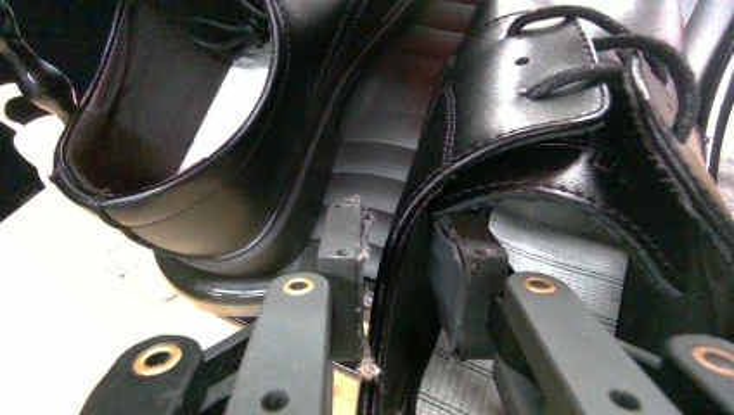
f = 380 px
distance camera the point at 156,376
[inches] 2.1
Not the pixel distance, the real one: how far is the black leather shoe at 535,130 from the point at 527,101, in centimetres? 0.9
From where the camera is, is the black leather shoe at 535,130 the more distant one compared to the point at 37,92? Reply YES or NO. NO
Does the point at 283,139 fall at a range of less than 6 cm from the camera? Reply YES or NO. NO
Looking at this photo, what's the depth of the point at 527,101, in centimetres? 8.3
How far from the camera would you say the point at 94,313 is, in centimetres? 30.5
